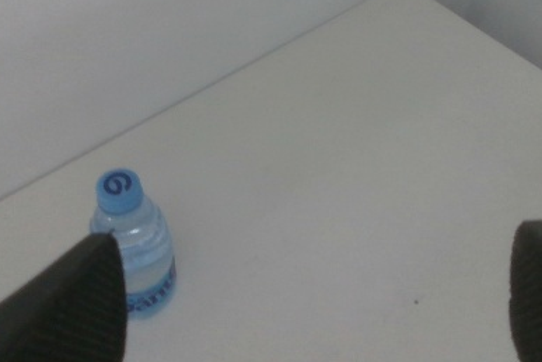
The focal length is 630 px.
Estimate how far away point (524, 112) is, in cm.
77.2
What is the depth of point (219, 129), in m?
0.726
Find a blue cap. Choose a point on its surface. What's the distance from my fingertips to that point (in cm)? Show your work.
Where the fingertips would meet: at (322, 267), depth ≈ 11.9 cm
Blue cap: at (119, 190), depth ≈ 47.5 cm
Ahead = object depth - fingertip depth = 47.5 - 11.9 = 35.6 cm
Right of the fingertips ≈ -14.0 cm
Down from the fingertips ≈ 2.8 cm
Straight-line distance = √(ahead² + right² + down²) = √(35.6² + (-14.0)² + 2.8²) = 38.4 cm
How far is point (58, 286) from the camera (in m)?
0.093
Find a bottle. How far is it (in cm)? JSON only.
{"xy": [129, 216], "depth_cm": 47.2}
